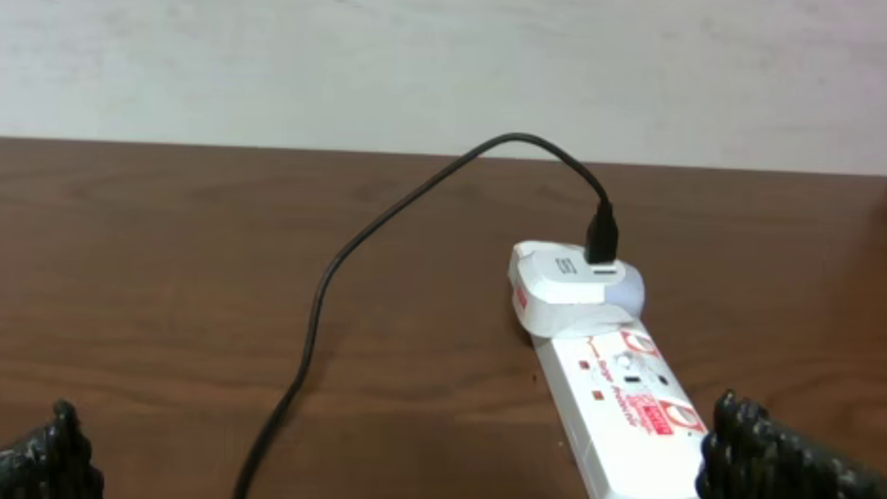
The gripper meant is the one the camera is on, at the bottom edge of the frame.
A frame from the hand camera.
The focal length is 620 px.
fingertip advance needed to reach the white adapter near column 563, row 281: 23.9 cm
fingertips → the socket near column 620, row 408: 22.9 cm
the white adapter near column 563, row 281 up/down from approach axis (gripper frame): Down: 9.0 cm
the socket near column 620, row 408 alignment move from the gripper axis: Right: 10.9 cm; down: 11.9 cm
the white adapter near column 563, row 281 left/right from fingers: Right: 9.8 cm
